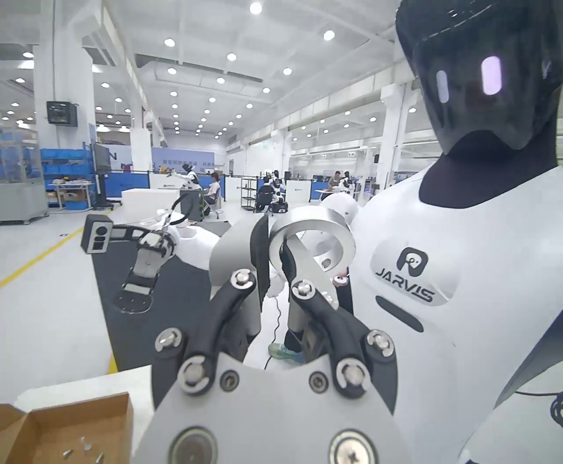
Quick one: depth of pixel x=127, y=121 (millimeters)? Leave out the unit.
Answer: 6611
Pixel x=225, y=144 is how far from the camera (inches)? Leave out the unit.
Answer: 301.8
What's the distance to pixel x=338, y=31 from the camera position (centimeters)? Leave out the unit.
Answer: 436.0
